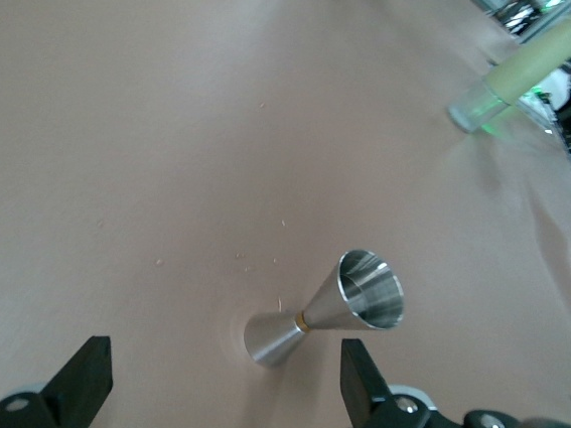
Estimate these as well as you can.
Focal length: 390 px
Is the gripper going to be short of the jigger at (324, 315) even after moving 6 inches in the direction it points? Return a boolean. False
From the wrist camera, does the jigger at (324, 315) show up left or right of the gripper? right
